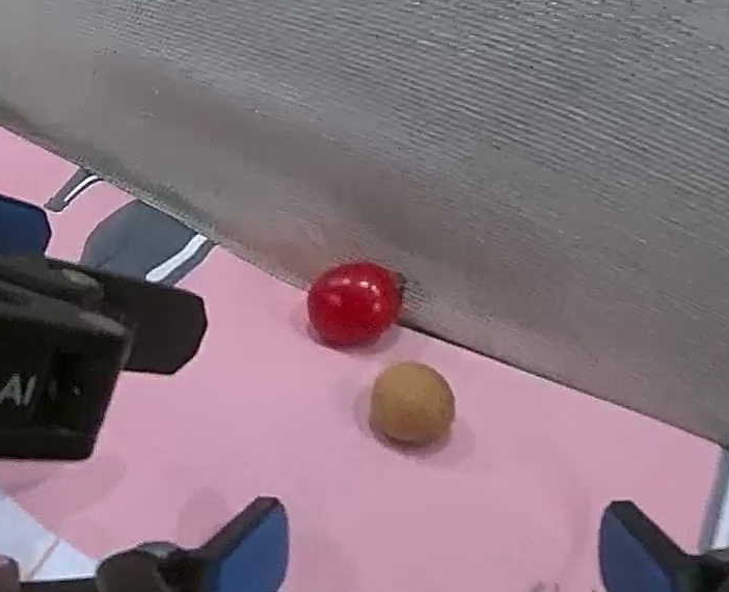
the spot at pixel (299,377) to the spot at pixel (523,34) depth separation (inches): 1.9
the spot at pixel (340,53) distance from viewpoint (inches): 10.0
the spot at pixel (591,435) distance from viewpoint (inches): 9.7
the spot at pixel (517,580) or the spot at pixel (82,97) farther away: spot at pixel (82,97)
